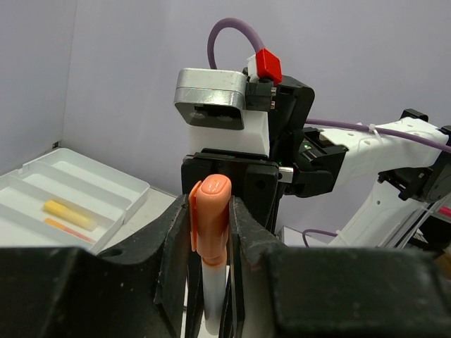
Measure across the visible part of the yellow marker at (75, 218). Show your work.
Physical span ≈ 11.8 cm
Endpoints: (45, 203), (95, 228)
Span in the image = √((95 − 45)² + (228 − 203)²) = 56 px
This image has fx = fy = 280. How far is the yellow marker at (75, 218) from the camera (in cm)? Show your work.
Distance = focal length × physical span / span in the image = 280 × 11.8 / 56 = 59.0 cm
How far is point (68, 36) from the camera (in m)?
0.71
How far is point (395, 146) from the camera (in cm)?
35.0
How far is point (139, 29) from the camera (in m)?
0.70
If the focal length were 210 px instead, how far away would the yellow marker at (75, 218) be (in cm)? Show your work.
Distance = focal length × physical span / span in the image = 210 × 11.8 / 56 = 44.2 cm
